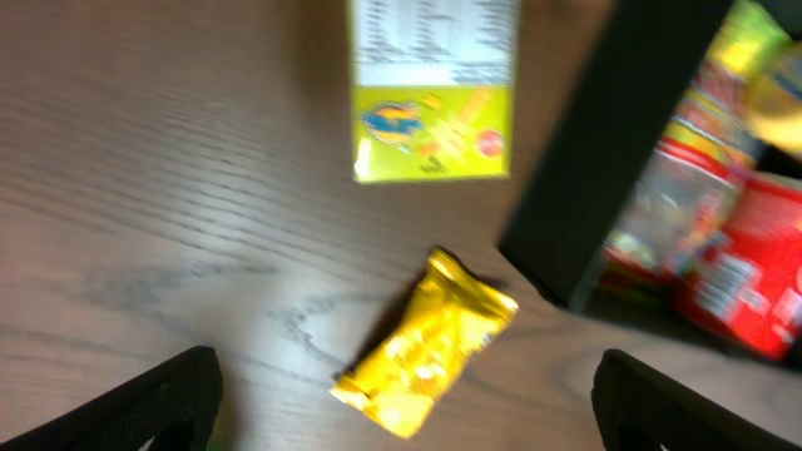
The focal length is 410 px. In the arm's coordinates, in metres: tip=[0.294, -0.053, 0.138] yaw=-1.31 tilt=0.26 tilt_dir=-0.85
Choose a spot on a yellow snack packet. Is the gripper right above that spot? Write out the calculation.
Yellow snack packet: pixel (460, 311)
Where the gripper would land: (343, 198)
Error right in the image ≈ 0.066 m
Error up in the image ≈ -0.068 m
Image right, in the arm's axes = (cos(yaw), sin(yaw)) = (cos(-1.31), sin(-1.31)) = (0.258, -0.966)
Image up, in the arm's axes = (-sin(yaw), cos(yaw)) = (0.966, 0.258)
Move = error right · image right + error up · image up = 0.066 · (0.258, -0.966) + (-0.068) · (0.966, 0.258) = (-0.049, -0.081) m
Target = tip + move = (0.294, -0.053) + (-0.049, -0.081) = (0.245, -0.134) m
Length of the move = √((-0.049)² + (-0.081)²) = 0.095 m
Lined up (within 0.02 m)? 0.095 ≥ 0.02, so no
